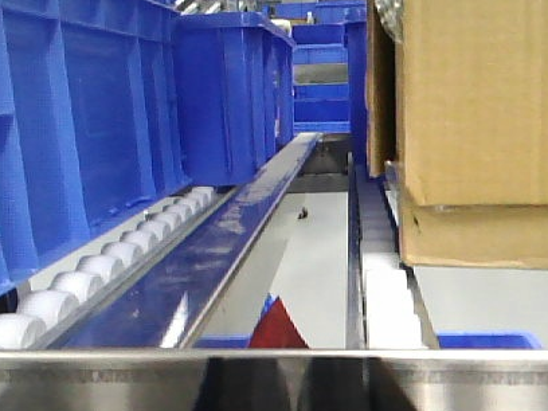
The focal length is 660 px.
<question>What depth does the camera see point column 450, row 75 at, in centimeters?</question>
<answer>About 32.8 cm</answer>
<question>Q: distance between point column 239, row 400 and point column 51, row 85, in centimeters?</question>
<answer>About 31.7 cm</answer>
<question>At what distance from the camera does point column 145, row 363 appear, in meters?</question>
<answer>About 0.213 m</answer>
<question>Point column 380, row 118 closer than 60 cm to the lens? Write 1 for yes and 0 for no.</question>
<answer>1</answer>
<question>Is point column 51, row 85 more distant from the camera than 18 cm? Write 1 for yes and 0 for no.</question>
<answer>1</answer>
